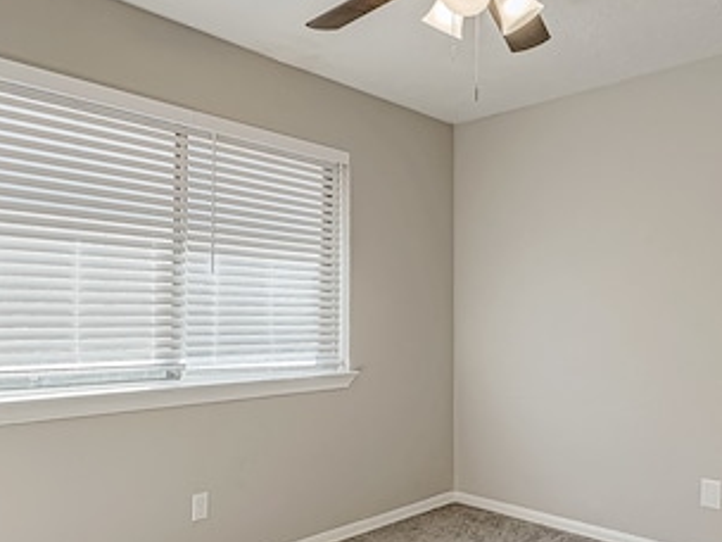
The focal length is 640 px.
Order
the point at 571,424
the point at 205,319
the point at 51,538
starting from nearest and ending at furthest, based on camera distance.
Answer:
the point at 51,538, the point at 205,319, the point at 571,424

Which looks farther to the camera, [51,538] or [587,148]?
[587,148]

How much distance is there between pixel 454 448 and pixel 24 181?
2.87 metres

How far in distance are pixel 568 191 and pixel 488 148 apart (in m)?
0.64

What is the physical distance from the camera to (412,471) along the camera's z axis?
379 centimetres

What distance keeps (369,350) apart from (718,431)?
182 centimetres

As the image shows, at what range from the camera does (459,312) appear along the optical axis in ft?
13.4

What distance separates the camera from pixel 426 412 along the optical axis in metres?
3.91

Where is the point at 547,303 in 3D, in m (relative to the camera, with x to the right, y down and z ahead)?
(1.09, 0.19, 3.63)

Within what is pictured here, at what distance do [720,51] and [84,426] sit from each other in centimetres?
326

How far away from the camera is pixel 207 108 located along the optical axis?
2989mm

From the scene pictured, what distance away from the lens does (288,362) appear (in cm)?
327

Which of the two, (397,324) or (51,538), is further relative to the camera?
(397,324)

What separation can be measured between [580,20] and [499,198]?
1335mm

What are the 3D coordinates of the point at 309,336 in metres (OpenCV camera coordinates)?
(-0.26, 0.36, 3.40)

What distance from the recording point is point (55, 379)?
97.4 inches

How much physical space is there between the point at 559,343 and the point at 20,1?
296cm

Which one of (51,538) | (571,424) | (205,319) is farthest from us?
(571,424)

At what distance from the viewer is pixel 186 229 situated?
288cm

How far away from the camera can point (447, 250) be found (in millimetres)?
4110

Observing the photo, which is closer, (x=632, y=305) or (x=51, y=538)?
(x=51, y=538)

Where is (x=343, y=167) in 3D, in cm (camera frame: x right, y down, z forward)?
(-8, -55, 357)

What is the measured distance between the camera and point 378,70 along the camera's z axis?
3.34m
